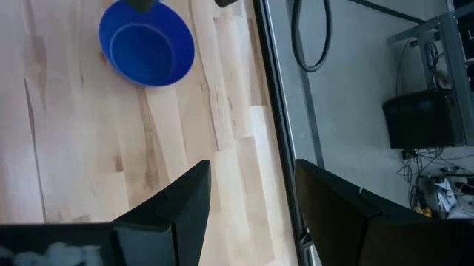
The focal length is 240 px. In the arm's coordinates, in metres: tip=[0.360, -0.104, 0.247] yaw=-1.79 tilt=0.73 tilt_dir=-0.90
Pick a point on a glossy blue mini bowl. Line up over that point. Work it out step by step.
Glossy blue mini bowl: pixel (147, 43)
Spot straight below the gripper: (150, 176)
Gap right in the picture ≈ -0.020 m
Gap up in the picture ≈ 0.193 m
Picture right, in the arm's axes = (cos(yaw), sin(yaw)) = (cos(-1.79), sin(-1.79)) = (-0.217, -0.976)
Picture up, in the arm's axes = (-sin(yaw), cos(yaw)) = (0.976, -0.217)
Move = gap right * picture right + gap up * picture up = -0.020 * (-0.217, -0.976) + 0.193 * (0.976, -0.217) = (0.193, -0.022) m
Target = tip + move = (0.360, -0.104) + (0.193, -0.022) = (0.553, -0.126) m
Distance to move = sqrt(0.193^2 + (-0.022)^2) = 0.194 m
Lined up before the move (within 0.02 m)? 0.194 >= 0.02, so no
